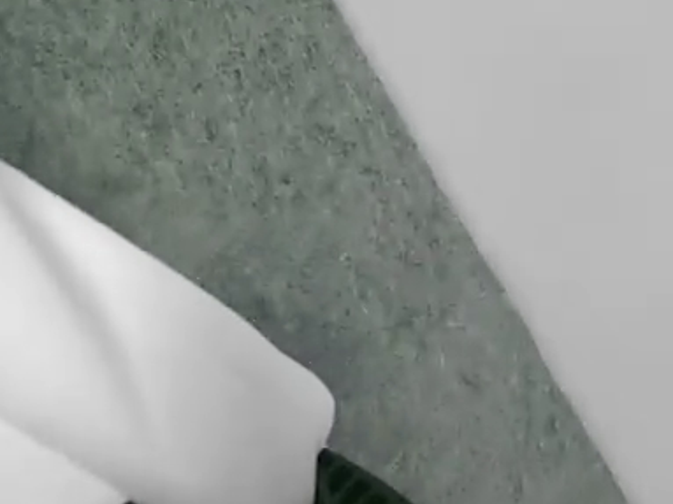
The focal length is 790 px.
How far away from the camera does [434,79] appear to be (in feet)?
0.945

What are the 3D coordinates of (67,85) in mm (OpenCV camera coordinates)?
(-71, -44, 212)

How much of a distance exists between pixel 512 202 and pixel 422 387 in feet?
0.257

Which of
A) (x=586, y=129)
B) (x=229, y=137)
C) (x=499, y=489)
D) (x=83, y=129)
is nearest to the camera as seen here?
(x=83, y=129)

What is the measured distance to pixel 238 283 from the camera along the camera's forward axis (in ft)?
0.780

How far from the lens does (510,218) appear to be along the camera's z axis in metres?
0.306

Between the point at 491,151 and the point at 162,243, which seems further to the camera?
the point at 491,151

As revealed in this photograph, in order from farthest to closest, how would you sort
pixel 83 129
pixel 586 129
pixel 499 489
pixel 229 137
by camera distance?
pixel 499 489 > pixel 586 129 > pixel 229 137 > pixel 83 129

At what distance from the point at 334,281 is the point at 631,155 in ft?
0.348

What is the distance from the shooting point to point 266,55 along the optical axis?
25.6 centimetres

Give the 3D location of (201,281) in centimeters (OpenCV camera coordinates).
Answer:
(-3.9, 0.9, 23.0)

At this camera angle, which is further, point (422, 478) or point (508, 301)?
point (508, 301)

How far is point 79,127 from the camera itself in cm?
21.2

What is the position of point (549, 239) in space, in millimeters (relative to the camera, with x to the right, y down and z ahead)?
(81, -5, 302)

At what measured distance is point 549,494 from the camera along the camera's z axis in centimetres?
32.1

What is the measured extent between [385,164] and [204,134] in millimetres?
74

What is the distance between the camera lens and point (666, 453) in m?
0.331

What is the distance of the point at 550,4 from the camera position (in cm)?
25.4

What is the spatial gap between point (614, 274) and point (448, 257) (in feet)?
0.199

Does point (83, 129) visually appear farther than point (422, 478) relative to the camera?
No

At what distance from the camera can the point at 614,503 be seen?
0.350m

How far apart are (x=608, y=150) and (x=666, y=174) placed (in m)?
0.020

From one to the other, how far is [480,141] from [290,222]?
8.4 cm
